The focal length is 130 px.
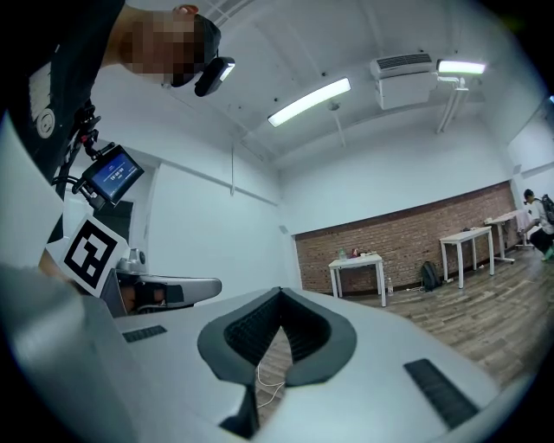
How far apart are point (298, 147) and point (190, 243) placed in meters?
2.689

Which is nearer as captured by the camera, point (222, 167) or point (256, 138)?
point (222, 167)

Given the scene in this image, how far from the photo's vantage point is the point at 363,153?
226.1cm

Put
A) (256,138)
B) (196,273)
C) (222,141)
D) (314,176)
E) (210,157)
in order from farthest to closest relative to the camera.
(314,176)
(256,138)
(222,141)
(210,157)
(196,273)

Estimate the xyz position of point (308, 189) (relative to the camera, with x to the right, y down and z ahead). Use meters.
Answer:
(0.659, -0.746, 2.862)

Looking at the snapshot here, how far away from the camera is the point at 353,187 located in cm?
233.9

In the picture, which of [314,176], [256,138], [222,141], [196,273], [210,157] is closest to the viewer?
[196,273]

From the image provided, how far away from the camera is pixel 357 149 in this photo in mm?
2347

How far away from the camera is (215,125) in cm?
185.1

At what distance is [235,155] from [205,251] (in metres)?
1.732

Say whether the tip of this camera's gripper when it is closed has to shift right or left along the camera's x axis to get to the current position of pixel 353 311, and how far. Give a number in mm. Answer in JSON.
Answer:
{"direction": "right", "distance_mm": 52}

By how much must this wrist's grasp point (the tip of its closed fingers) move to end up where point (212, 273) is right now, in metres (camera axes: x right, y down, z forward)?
(-0.796, 0.570, 1.296)

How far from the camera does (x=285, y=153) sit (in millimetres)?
2780

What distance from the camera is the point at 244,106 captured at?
1783 mm

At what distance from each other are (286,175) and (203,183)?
2169 mm

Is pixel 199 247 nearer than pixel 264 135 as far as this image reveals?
Yes

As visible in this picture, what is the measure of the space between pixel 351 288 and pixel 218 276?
2.384m

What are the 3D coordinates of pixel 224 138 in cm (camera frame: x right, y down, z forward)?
(-97.0, -147.2, 197.8)

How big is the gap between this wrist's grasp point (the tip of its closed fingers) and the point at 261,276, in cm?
216.8

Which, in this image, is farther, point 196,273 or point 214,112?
point 214,112

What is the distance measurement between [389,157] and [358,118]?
0.973 metres

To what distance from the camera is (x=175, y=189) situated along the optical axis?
48.57 inches

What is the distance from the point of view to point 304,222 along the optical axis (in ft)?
9.241

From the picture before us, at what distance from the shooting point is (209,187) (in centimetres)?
162.1

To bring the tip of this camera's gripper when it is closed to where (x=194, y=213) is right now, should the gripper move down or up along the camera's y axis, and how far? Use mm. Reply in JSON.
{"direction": "up", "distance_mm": 157}

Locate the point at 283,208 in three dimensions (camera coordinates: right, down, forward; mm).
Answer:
(96, -312, 3106)

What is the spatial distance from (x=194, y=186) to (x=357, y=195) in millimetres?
2713
